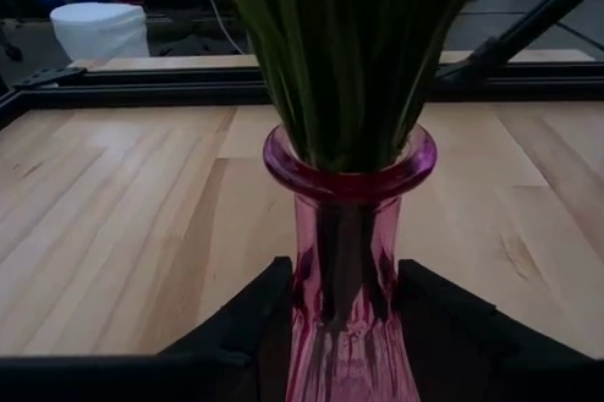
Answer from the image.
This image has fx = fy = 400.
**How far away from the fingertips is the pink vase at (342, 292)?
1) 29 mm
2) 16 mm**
2

